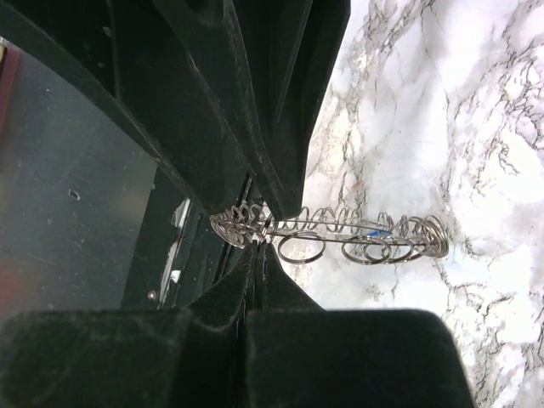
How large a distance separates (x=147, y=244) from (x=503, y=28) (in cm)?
44.2

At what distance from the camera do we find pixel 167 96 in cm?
11.7

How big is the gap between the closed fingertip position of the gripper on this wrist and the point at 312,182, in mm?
213

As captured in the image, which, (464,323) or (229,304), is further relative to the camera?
(464,323)

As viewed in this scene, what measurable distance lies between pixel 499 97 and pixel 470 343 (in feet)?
0.721

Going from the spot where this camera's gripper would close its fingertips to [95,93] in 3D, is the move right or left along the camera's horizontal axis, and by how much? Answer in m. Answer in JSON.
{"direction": "left", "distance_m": 0.049}

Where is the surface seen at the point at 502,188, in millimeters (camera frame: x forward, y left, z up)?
(288, -199, 15)

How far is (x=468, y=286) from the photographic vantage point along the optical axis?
0.295 meters

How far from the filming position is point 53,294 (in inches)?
19.36

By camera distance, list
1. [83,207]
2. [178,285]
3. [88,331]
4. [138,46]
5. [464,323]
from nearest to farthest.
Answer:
1. [88,331]
2. [138,46]
3. [464,323]
4. [178,285]
5. [83,207]

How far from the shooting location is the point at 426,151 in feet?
1.023

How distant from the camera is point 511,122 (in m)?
0.287

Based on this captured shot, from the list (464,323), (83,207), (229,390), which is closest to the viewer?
(229,390)

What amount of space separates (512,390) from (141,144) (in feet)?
1.138

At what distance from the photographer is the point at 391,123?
0.324m

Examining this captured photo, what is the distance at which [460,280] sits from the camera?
0.297 m

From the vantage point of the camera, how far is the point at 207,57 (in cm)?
7.9

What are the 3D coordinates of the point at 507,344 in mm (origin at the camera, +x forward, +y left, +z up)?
(282, -200, -119)

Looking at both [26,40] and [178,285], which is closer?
[26,40]

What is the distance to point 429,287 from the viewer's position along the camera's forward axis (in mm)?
307

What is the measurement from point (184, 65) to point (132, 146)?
36.0cm

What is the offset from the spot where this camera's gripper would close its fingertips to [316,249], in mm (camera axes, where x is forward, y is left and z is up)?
(200, -50, -26)

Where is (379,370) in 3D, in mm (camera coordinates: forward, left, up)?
(30, -10, -15)

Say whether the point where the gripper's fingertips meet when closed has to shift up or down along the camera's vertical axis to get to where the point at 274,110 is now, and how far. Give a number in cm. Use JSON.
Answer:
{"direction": "up", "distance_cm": 4.9}

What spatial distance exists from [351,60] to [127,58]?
289 millimetres

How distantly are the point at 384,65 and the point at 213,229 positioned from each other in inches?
9.90

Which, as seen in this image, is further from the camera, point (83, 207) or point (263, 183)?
point (83, 207)
